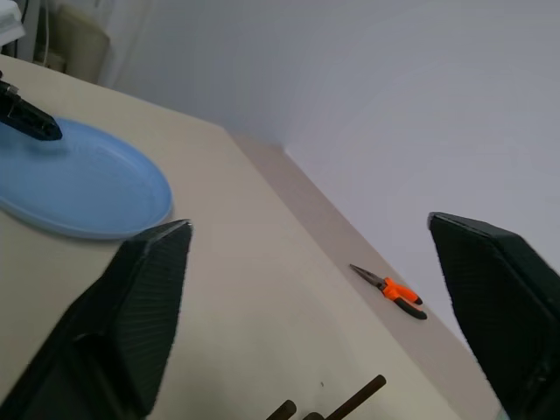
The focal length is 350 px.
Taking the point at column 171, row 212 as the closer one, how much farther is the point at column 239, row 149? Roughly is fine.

around 0.34 metres

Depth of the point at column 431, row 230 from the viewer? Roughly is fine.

around 0.10 metres

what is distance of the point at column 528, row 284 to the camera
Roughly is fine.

around 0.06 metres

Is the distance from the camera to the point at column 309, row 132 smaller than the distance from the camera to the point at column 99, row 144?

no

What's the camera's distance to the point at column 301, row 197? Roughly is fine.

around 0.75 metres

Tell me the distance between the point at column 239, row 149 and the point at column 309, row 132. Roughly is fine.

around 0.18 metres

